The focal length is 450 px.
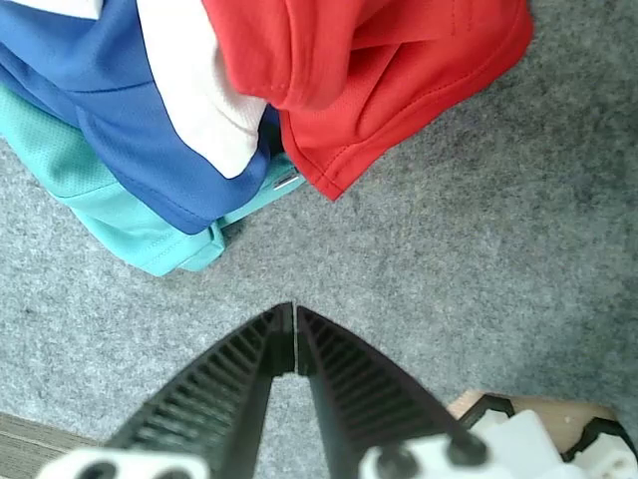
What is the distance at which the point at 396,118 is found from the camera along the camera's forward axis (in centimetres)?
20.4

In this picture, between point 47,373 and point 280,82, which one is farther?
point 47,373

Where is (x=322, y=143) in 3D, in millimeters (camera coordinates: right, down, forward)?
(2, -43, 199)

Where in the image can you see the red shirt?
(379, 70)

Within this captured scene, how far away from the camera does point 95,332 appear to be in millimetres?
282

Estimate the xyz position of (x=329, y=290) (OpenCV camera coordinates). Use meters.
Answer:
(0.007, 0.028, 0.247)

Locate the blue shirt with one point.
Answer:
[121, 110]

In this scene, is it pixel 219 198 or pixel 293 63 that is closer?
pixel 293 63

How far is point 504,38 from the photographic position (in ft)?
0.609

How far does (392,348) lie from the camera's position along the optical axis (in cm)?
24.4

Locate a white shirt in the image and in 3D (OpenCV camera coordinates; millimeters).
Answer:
[193,80], at (-36, -47, 133)

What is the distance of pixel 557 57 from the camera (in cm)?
20.7

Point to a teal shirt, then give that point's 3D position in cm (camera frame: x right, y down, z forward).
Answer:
[130,225], at (-9.4, -0.8, 22.7)

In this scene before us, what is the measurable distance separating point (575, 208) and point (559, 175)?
0.058 ft

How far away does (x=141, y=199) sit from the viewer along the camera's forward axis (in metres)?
0.203

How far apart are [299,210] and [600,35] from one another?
0.532 ft

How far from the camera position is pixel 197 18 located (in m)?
0.115

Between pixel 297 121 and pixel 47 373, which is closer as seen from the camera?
pixel 297 121

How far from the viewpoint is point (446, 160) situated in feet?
0.733

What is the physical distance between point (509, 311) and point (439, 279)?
0.038 m
